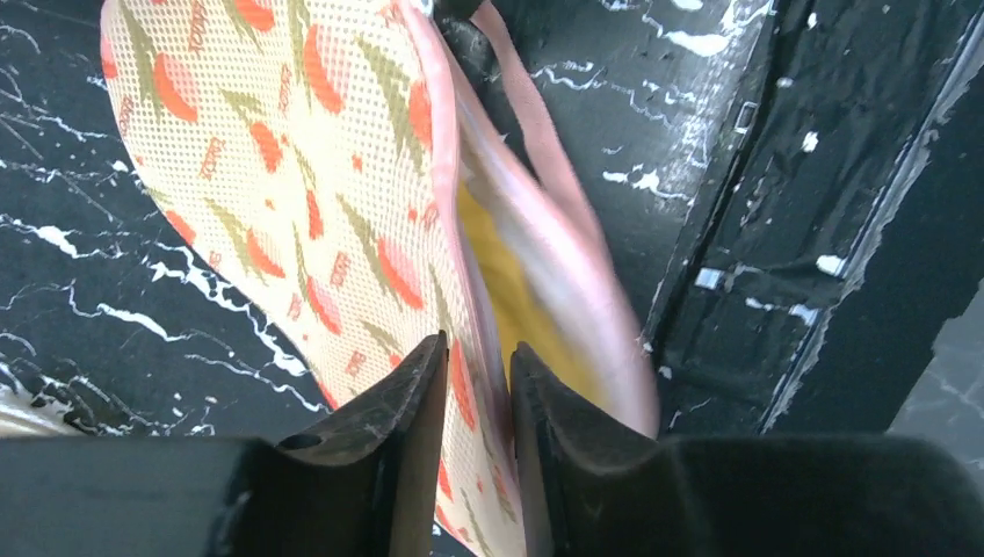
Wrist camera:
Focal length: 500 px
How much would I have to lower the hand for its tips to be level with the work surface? 11.5 centimeters
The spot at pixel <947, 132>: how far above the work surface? 0.0 centimeters
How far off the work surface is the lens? 25.3 centimeters
